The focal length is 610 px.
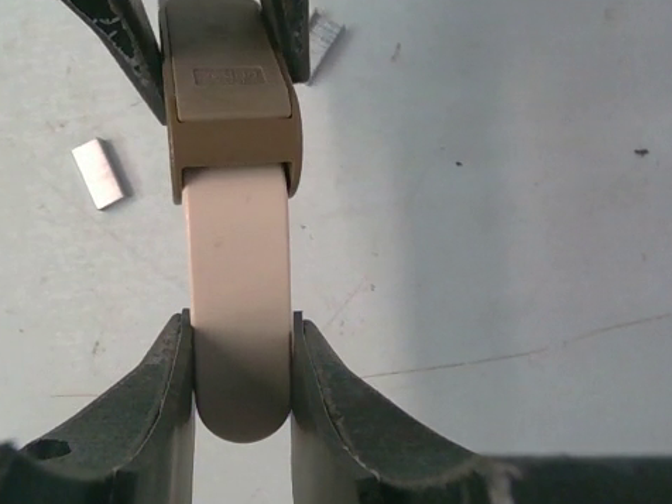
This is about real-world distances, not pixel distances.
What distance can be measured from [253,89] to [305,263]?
0.370 feet

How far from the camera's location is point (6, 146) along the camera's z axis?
23.5cm

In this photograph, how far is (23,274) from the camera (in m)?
0.23

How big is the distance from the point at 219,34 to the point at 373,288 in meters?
0.12

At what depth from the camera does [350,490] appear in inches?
2.46

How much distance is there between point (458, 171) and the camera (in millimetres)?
235

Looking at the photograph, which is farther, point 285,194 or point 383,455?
point 285,194

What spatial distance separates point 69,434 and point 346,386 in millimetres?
43

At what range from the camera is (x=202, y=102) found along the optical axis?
0.406 feet

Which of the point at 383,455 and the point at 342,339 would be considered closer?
the point at 383,455

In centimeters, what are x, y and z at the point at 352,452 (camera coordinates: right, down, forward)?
(0.2, 2.4, 7.2)

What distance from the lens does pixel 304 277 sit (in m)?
0.23

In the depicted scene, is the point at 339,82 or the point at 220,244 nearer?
the point at 220,244

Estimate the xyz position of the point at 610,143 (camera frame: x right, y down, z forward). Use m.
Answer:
(0.098, -0.039, 0.236)

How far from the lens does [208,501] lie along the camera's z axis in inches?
9.11

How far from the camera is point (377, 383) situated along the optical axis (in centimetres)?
23.3

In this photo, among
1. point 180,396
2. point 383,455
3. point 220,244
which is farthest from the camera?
point 220,244

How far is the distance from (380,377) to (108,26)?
161 millimetres

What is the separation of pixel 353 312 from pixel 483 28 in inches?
4.58

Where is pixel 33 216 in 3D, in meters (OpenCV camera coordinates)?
(-0.124, -0.015, 0.234)

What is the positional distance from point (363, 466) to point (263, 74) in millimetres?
93

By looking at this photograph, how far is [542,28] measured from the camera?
23.7cm

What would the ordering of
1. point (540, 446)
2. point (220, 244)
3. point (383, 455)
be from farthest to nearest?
point (540, 446), point (220, 244), point (383, 455)
